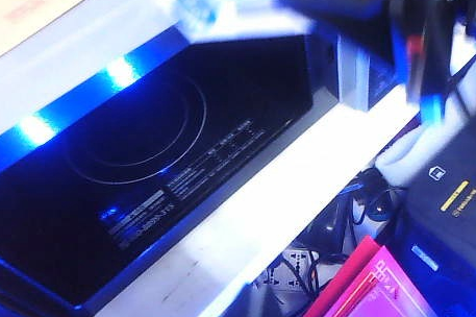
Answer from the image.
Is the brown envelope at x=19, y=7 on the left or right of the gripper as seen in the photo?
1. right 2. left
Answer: 2. left
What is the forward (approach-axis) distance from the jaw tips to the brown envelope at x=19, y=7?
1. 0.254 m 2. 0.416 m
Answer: 1. 0.254 m
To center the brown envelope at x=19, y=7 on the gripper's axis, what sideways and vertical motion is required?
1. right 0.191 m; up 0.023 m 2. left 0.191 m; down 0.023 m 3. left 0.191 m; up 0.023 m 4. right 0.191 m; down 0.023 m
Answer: 2. left 0.191 m; down 0.023 m
